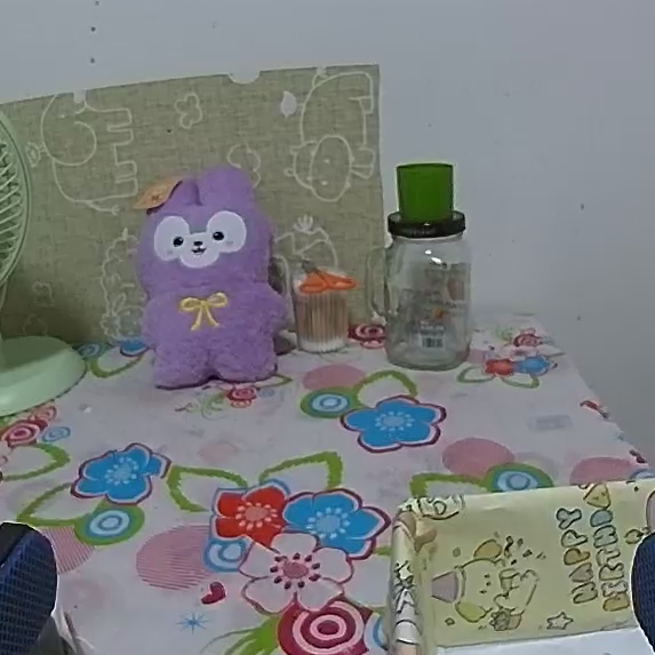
**Question:** Relative to the purple plush toy, is the camera's pointing error a rightward one? Answer in JSON.
**Answer:** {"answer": "yes"}

**Question:** In 'from the camera, the purple plush toy is on the ___ of the green cap located at (426, 185)', which option is incorrect, right or left? Answer in JSON.
**Answer:** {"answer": "right"}

**Question:** Which side should I shove the floral cloth located at (217, 526) from, left or right, so it slides out of the frame across the more distant side edge? Answer in JSON.
**Answer:** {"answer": "left"}

